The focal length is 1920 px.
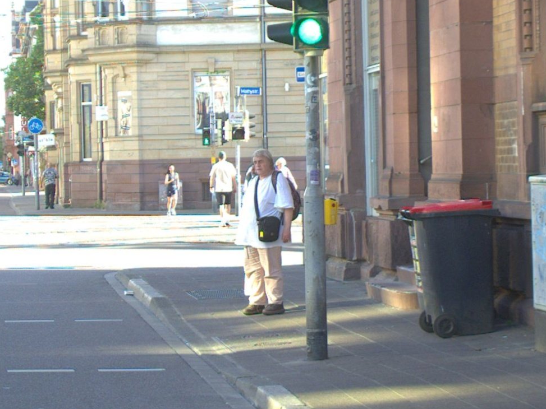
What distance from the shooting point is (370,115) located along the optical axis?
22.2 metres

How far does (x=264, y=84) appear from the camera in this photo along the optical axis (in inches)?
2558

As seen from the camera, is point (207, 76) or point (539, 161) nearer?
point (539, 161)

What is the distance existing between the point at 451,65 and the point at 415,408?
21.9 feet

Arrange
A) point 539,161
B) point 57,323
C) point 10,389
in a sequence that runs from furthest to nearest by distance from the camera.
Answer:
point 57,323 → point 539,161 → point 10,389

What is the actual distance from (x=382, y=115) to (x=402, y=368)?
8324mm

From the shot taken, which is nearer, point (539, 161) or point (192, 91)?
point (539, 161)

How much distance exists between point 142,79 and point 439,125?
46131 mm

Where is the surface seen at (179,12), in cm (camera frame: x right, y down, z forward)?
(-315, -646, 6488)

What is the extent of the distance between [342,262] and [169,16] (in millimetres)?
40433

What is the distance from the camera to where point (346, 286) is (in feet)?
72.0

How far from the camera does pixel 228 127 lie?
63097mm

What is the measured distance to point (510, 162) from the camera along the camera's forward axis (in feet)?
55.5

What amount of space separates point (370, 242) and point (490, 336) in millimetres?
6629

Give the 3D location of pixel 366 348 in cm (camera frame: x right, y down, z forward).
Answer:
(77, 118, 1587)

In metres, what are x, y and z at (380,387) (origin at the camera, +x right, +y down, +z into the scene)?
(0.71, 1.21, 12.77)

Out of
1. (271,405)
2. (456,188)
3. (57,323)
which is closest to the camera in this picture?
(271,405)

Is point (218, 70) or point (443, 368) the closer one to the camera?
point (443, 368)

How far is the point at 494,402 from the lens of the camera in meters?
11.9

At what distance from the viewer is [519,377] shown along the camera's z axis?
12932mm

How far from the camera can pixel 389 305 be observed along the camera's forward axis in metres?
19.3

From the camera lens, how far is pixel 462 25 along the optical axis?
17.3 m

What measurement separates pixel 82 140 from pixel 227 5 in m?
16.4
